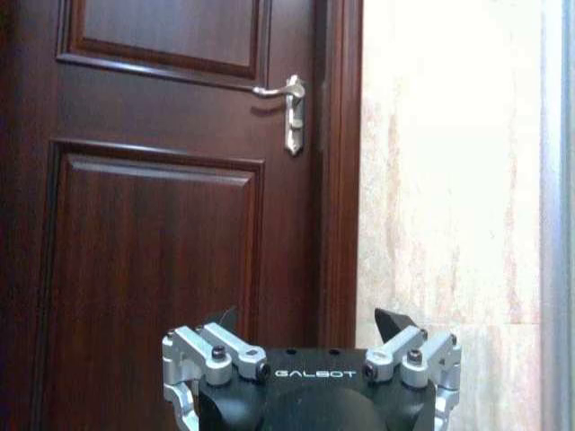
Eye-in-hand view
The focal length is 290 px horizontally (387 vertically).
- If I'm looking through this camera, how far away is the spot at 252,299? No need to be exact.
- 26 inches
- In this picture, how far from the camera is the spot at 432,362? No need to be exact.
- 5 inches
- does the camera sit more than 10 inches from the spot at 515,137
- Yes
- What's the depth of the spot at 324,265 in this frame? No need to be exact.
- 24 inches
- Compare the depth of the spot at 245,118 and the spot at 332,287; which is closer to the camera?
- The spot at 332,287
